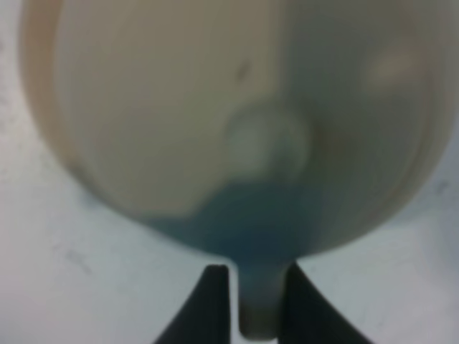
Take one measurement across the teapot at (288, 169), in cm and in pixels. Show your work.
Actual span ≈ 12.6 cm
Edges: (68, 169), (432, 169)
Span in pixels = 432 - 68 = 364 px
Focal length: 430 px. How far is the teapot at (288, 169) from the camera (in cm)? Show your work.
Distance from the camera = focal length · actual span / span in pixels = 430 · 12.6 / 364 = 14.9 cm
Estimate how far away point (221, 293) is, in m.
0.10
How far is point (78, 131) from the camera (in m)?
0.14
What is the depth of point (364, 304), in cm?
17.6
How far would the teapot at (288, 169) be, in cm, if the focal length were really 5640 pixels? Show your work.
Distance from the camera = focal length · actual span / span in pixels = 5640 · 12.6 / 364 = 195.2 cm
